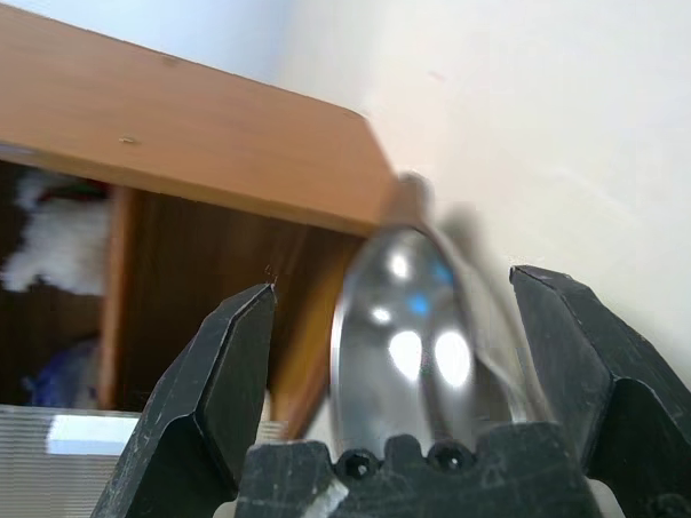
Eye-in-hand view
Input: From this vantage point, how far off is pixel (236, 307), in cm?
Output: It's 9.3 centimetres away.
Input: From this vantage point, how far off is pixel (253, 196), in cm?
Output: It's 23.3 centimetres away.
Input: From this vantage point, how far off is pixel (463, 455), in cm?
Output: It's 6.4 centimetres away.
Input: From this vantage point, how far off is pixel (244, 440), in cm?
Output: It's 8.2 centimetres away.
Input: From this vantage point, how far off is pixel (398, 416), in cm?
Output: It's 21.8 centimetres away.
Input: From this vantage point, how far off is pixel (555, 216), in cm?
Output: It's 16.0 centimetres away.
